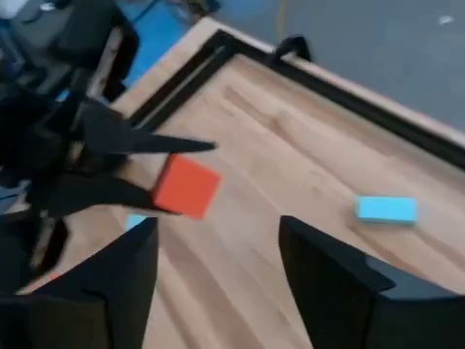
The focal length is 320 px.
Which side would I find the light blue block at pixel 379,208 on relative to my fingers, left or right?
right
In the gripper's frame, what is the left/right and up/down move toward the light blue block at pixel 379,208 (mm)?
Right 220 mm, down 120 mm.
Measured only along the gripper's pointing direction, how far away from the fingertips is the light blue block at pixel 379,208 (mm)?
Approx. 252 mm.
